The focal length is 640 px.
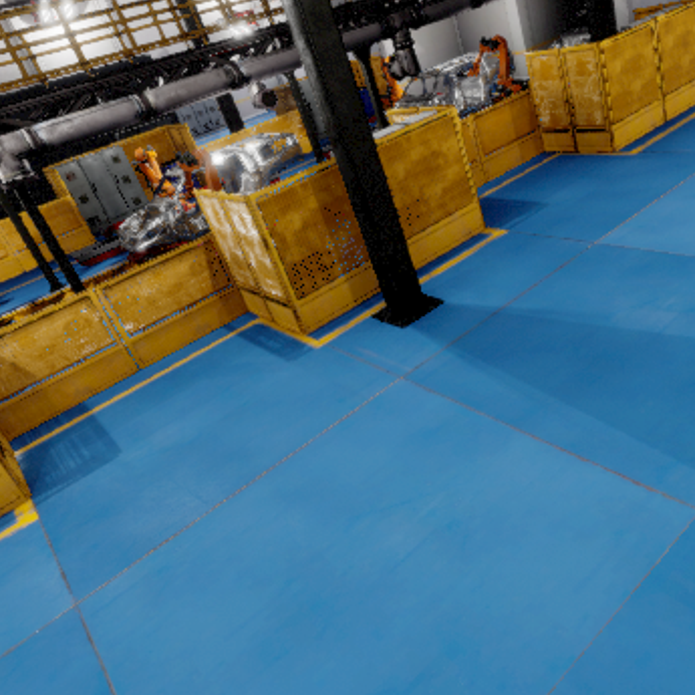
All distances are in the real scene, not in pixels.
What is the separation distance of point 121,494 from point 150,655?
2.61 m

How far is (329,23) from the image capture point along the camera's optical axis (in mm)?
7743

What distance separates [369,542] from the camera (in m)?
5.85

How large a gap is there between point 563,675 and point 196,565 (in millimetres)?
3621

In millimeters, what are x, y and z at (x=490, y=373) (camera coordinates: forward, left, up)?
(7435, -1726, -297)

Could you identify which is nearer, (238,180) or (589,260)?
(589,260)

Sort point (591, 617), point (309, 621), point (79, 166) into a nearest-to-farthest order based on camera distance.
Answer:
point (591, 617), point (309, 621), point (79, 166)

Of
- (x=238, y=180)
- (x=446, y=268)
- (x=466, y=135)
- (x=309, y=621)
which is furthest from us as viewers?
(x=238, y=180)

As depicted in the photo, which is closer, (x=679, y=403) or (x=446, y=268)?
(x=679, y=403)

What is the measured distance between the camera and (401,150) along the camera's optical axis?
10214 millimetres

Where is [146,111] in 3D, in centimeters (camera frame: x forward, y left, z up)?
(1292, 369, 453)

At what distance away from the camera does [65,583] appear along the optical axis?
22.9ft

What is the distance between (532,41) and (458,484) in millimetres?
22070

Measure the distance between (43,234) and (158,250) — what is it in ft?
10.1

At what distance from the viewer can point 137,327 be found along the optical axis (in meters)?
10.9

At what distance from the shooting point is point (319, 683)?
15.9ft

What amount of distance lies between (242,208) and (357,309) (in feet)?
7.51

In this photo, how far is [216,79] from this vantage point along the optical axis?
13411mm

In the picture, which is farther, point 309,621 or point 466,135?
point 466,135

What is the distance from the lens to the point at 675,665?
12.8 feet

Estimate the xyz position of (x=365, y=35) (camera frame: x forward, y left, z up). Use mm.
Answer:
(14768, -511, 7262)

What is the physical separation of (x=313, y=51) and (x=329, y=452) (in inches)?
187

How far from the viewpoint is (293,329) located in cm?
1035
